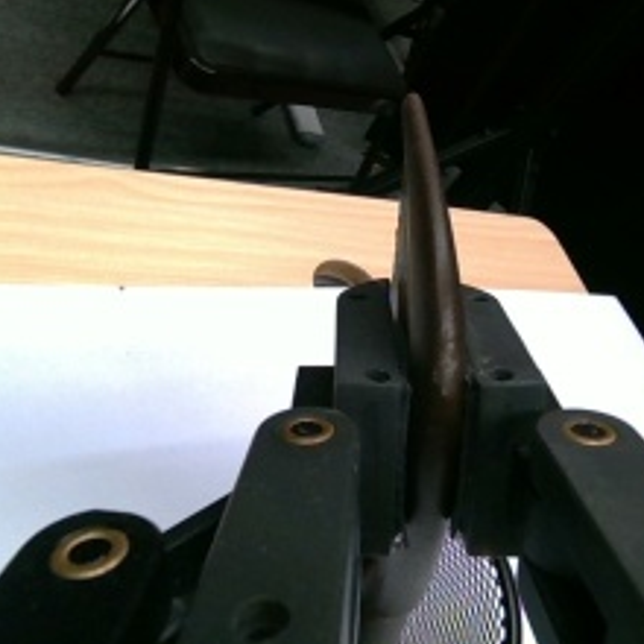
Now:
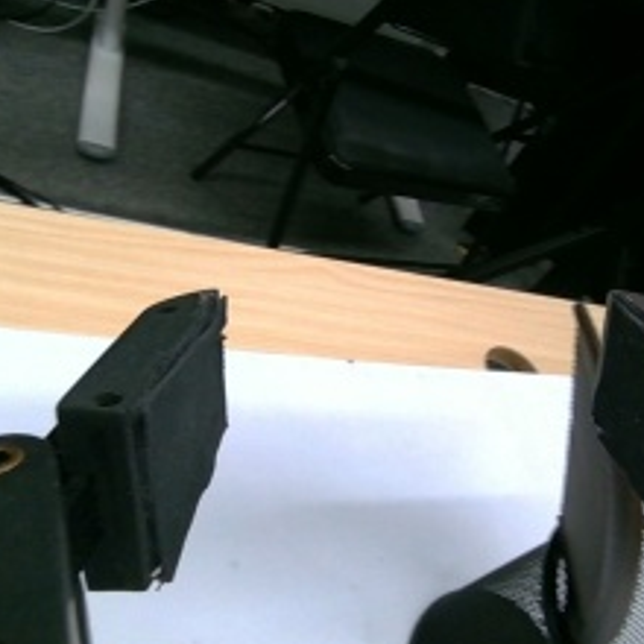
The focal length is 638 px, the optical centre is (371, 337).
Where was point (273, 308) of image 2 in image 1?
[35, 230]
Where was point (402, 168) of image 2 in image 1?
[275, 70]
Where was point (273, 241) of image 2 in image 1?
[142, 160]
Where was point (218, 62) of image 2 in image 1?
out of view
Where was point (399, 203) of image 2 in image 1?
[296, 112]
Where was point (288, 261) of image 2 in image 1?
[66, 175]
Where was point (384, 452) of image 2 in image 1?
[158, 390]
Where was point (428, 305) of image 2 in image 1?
[247, 217]
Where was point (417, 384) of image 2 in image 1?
[210, 309]
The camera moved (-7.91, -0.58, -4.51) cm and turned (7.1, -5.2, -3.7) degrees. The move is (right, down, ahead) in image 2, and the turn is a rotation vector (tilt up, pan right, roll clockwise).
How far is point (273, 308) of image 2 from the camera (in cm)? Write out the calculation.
Same point in image 1: (35, 230)
Lens distortion: small
Corrected for the turn = (35, 230) rotated by (-7.1, 5.2, 3.7) degrees = (115, 294)
Shift in x = 115 - 273 = -158 px
Pixels from centre = 115 - 371 = -256 px
Depth = (focal length * move right - pixels from centre * move ahead) / shift = (638 * (-7.91) - (-256) * (-4.51)) / (-158) = (-5046.58 - 1154.56) / (-158) = -6201.14 / (-158) = 39.2 cm
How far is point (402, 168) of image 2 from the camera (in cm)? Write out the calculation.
Same point in image 1: (275, 70)
Lens distortion: small
Corrected for the turn = (275, 70) rotated by (-7.1, 5.2, 3.7) degrees = (350, 157)
Shift in x = 350 - 402 = -52 px
Pixels from centre = 350 - 371 = -21 px
Depth = (focal length * move right - pixels from centre * move ahead) / shift = (638 * (-7.91) - (-21) * (-4.51)) / (-52) = (-5046.58 - 94.71) / (-52) = -5141.29 / (-52) = 98.9 cm
